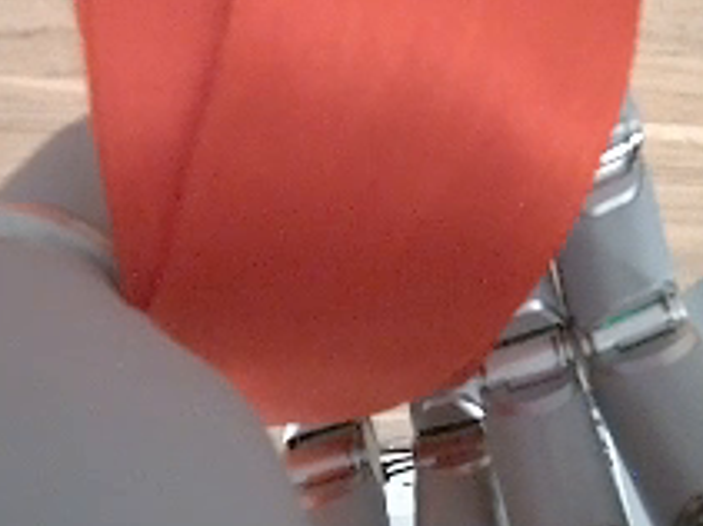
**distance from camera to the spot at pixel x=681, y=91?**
30.3 cm

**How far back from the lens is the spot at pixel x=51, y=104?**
25.2 cm

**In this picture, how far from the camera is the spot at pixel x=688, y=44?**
28.2 cm

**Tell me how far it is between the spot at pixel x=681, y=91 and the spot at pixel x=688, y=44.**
2.5 cm

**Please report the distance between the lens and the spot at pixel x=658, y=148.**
33.6 cm

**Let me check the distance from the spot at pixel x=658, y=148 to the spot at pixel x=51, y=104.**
24.6 cm

